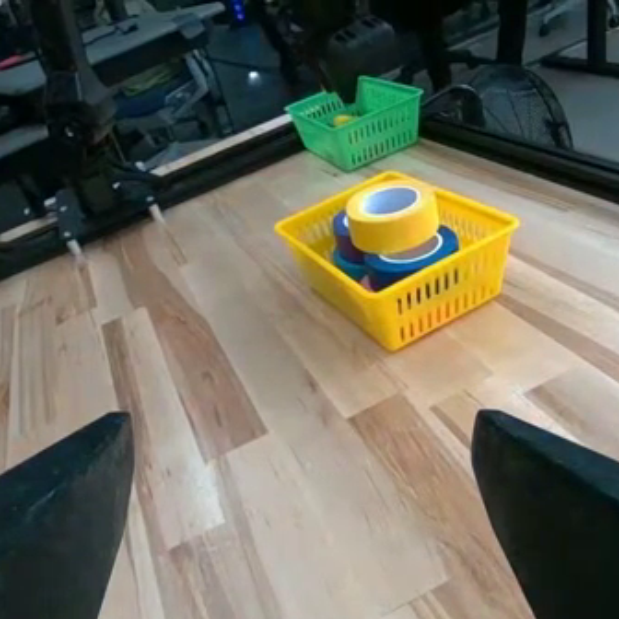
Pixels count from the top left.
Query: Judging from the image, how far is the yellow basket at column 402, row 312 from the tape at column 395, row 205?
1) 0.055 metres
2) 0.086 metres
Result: 2)
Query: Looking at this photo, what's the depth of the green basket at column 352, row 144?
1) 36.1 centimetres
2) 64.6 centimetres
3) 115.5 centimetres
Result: 2)
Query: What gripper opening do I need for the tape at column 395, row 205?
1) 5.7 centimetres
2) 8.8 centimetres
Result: 1)
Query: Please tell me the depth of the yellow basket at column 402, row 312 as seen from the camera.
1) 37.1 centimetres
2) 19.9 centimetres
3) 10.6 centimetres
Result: 1)
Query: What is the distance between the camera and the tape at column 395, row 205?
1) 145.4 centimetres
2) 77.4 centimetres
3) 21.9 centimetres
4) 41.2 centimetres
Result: 4)
